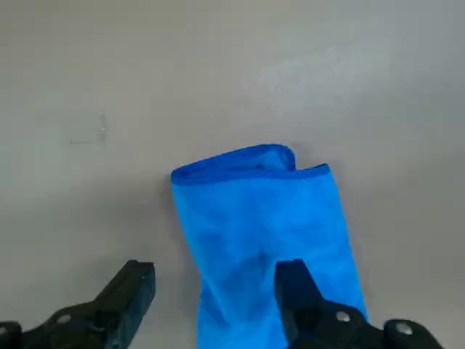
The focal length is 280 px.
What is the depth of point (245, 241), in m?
0.175
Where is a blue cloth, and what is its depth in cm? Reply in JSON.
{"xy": [252, 211], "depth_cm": 17.2}
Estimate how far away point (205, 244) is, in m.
0.174
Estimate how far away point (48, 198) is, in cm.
20.4
